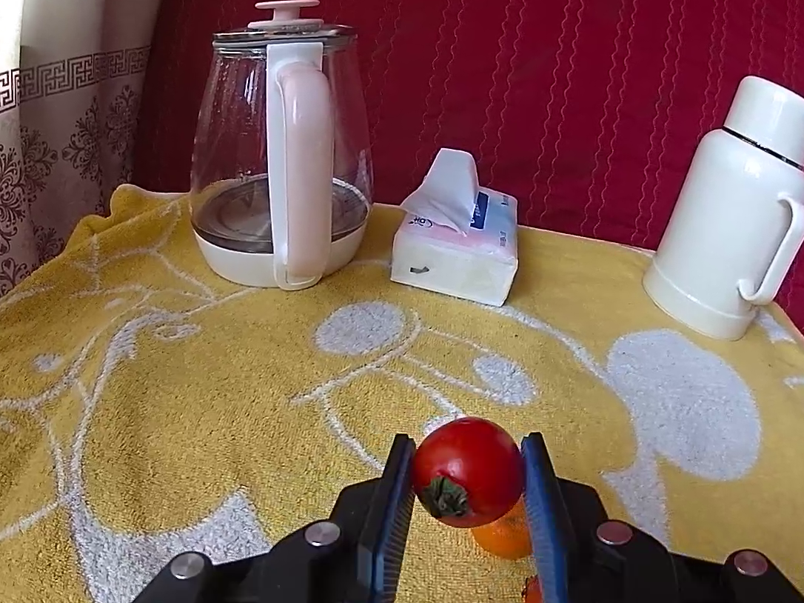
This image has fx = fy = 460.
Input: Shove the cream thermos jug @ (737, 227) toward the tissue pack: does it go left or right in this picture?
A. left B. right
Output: A.
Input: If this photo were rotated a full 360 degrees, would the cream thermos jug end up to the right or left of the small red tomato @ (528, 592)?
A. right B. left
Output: A.
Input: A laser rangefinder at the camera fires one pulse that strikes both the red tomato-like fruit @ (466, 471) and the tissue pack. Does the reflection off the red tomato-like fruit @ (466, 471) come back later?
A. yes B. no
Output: B.
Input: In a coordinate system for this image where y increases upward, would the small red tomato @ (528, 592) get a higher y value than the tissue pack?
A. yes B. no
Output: B.
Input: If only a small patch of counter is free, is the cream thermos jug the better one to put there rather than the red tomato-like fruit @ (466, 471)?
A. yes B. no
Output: B.
